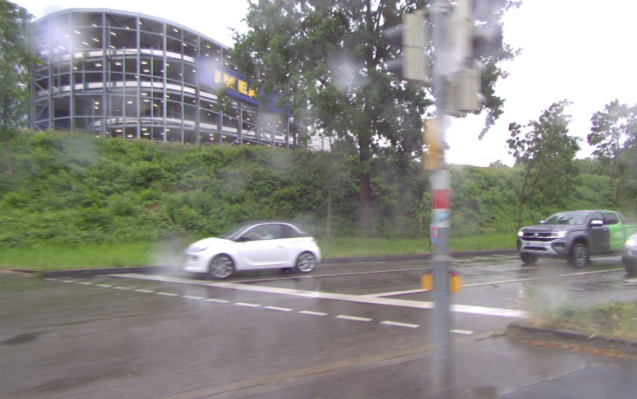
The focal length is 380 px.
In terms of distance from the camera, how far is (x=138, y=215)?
18351 mm

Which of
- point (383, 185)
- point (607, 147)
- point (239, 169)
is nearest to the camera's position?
point (239, 169)

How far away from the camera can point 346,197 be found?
26975mm

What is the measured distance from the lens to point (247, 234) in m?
10.2

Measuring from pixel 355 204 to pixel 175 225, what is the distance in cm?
1302

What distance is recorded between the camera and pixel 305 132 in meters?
15.9

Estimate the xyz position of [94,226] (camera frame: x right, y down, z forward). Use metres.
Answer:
(-8.89, 1.06, 15.83)

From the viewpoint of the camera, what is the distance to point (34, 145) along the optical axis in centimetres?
2110

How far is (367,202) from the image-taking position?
937 inches

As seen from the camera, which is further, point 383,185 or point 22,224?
point 383,185

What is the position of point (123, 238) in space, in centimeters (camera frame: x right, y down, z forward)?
(-783, 151, 1591)

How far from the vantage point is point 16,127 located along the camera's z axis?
24.0m

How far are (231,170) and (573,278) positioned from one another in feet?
65.5

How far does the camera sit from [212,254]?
9.63 metres

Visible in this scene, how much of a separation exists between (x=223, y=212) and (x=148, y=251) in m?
6.57

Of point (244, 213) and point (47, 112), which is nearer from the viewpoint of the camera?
point (244, 213)

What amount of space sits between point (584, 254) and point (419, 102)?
11.8m

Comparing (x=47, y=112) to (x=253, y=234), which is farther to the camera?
(x=47, y=112)

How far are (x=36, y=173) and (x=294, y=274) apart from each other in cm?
1750

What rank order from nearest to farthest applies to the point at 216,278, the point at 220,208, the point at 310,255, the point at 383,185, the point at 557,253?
the point at 216,278, the point at 310,255, the point at 557,253, the point at 220,208, the point at 383,185

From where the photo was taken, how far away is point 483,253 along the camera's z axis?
1752 centimetres

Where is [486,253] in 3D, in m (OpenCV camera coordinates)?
(7.93, 2.44, 17.73)

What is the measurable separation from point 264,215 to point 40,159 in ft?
39.5
